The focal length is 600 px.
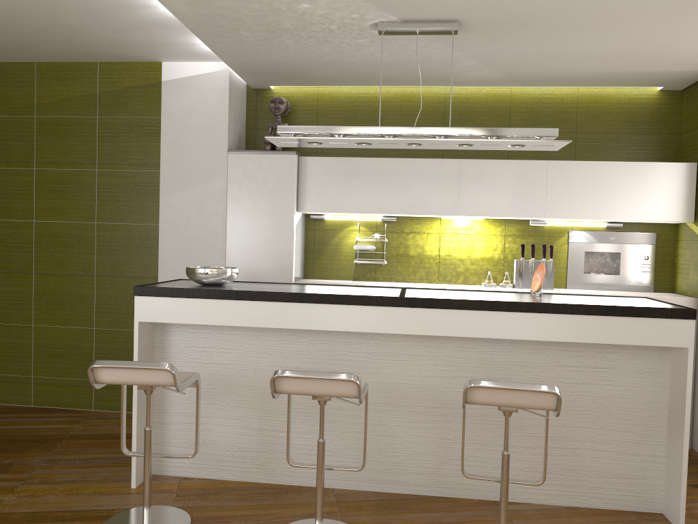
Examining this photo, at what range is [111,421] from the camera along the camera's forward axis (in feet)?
14.9

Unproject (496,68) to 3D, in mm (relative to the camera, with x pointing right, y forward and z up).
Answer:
(1044, 4276, 1367)

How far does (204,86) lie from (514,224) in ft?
8.75

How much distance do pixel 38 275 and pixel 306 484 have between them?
2.87 metres

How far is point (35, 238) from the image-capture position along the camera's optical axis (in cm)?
484

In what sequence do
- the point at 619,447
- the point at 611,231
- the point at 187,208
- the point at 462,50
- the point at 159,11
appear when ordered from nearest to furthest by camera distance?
the point at 619,447, the point at 159,11, the point at 462,50, the point at 187,208, the point at 611,231

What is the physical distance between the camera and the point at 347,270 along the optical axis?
5.04 metres

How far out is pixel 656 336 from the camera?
3048 millimetres

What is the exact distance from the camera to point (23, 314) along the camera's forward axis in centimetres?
487

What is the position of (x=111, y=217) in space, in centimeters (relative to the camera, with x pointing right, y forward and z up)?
(-187, 476, 35)

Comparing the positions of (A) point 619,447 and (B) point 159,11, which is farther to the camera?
(B) point 159,11

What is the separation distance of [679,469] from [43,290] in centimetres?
456

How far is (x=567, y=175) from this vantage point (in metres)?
4.50

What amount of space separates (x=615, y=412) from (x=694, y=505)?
2.45 feet

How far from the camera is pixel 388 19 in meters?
3.39

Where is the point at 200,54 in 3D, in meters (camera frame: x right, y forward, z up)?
(-1.10, 4.46, 1.53)

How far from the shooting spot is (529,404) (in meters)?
2.55

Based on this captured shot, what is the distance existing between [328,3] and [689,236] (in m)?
3.19

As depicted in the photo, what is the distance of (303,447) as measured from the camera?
3.48m

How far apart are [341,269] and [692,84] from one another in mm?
3042

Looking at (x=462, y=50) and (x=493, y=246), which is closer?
(x=462, y=50)

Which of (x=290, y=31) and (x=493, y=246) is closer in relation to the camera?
(x=290, y=31)

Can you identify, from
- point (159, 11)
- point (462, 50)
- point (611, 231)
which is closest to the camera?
point (159, 11)
